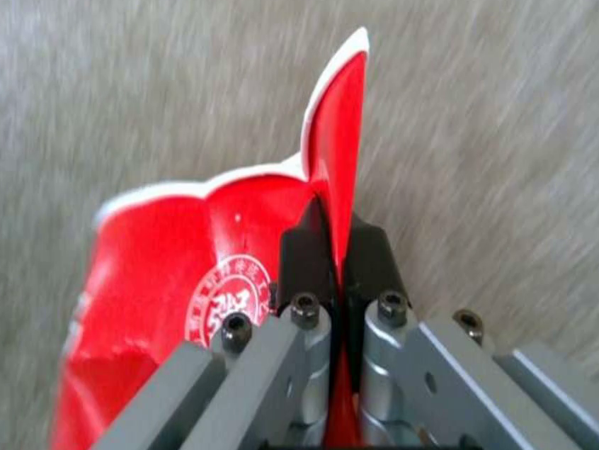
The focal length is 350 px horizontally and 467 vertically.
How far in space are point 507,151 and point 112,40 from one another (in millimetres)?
256

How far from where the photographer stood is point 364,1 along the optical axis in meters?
0.22

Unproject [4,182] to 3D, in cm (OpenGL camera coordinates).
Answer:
(-18.5, 2.0, -21.2)

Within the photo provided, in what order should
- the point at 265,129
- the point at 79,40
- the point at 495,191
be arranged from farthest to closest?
the point at 79,40 → the point at 265,129 → the point at 495,191

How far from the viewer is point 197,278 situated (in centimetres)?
16.8

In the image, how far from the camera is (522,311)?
145 mm

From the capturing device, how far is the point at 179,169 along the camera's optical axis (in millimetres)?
195

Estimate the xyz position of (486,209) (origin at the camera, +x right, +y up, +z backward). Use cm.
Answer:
(8.7, 0.5, -16.1)

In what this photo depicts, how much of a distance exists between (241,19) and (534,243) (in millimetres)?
196

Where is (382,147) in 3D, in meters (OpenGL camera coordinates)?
(0.043, 0.030, -0.180)

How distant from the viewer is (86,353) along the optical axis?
0.528ft

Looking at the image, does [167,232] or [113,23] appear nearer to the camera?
[167,232]

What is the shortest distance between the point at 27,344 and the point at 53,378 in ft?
0.08

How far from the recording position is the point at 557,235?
153 mm

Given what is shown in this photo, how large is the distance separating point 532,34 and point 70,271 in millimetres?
271

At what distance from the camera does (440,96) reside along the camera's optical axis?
18.5 centimetres

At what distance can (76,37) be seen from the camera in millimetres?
249

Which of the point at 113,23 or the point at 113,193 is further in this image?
the point at 113,23

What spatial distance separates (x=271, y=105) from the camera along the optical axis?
7.90 inches

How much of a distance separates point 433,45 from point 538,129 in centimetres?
6.5

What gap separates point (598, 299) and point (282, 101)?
0.16m

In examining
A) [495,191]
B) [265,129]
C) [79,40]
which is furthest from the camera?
[79,40]
